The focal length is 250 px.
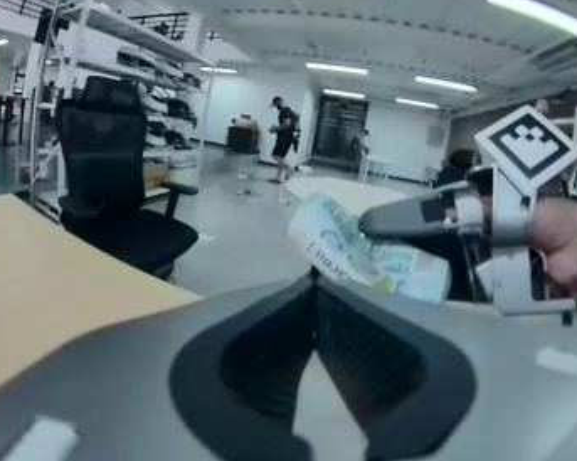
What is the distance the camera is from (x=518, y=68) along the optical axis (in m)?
2.480

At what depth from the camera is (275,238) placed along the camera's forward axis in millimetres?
2494

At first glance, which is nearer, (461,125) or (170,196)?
(170,196)

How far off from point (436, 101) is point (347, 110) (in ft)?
6.388

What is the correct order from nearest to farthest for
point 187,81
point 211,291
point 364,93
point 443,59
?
1. point 211,291
2. point 187,81
3. point 443,59
4. point 364,93

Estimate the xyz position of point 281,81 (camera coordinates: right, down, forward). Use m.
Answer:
(-0.174, -3.011, 4.522)

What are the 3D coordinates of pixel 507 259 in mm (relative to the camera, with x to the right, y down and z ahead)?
(162, 32, 157)

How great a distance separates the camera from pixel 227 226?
256.1cm

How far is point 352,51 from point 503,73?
9.157ft

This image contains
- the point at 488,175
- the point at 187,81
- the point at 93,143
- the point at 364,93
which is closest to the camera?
the point at 488,175

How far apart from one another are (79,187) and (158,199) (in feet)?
6.478

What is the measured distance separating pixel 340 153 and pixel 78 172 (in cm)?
504.4

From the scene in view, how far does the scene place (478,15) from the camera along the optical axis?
1671mm

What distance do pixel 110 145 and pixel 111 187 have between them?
0.201 m

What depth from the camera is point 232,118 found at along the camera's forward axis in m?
5.078

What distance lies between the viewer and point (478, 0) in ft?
4.668

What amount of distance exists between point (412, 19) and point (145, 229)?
3.547 metres

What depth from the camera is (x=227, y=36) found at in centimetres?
322.8

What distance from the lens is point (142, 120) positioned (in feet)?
3.738

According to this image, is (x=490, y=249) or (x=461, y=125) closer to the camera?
(x=490, y=249)

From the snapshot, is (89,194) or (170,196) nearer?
(89,194)

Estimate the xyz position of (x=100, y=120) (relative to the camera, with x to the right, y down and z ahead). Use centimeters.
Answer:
(-89.0, -45.4, 94.9)

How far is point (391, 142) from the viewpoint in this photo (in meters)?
4.963
